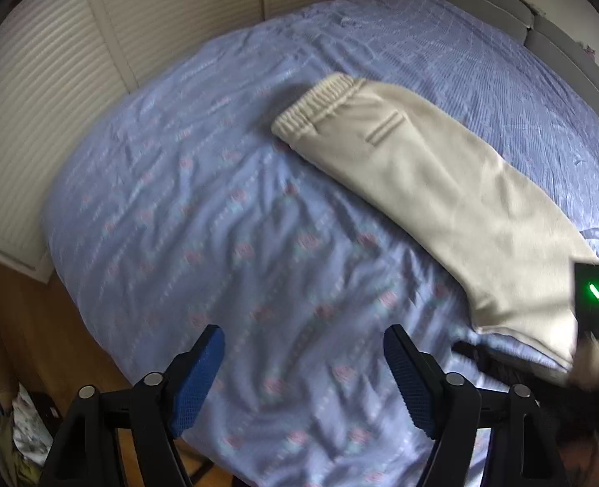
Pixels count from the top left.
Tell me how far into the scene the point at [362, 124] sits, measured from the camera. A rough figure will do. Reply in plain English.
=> The camera is separated from the point at [362, 124] by 29cm.
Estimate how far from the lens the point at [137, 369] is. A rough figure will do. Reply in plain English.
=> The point at [137, 369] sits 23cm from the camera.
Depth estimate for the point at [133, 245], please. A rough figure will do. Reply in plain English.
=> Along the camera's viewing axis, the point at [133, 245] is 28cm out.
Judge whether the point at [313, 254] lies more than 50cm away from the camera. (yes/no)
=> no
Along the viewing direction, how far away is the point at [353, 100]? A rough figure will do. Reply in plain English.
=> Along the camera's viewing axis, the point at [353, 100] is 31cm out.
